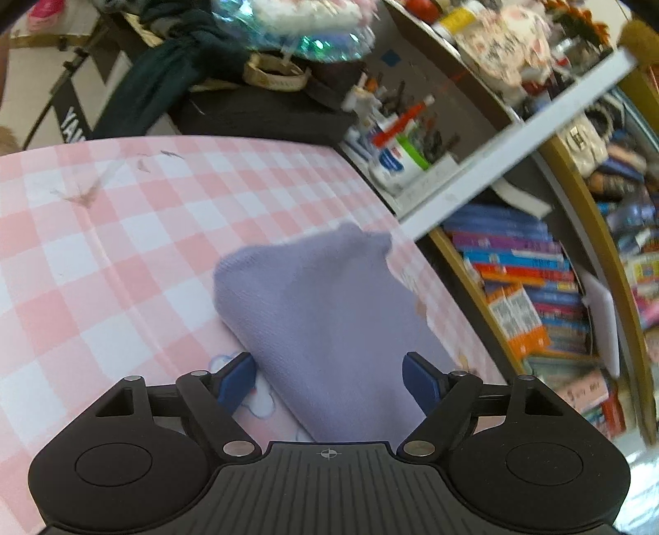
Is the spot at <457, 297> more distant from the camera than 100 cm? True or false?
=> false
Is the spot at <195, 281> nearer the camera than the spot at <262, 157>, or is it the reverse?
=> the spot at <195, 281>
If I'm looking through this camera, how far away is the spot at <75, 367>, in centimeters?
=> 9.3 cm
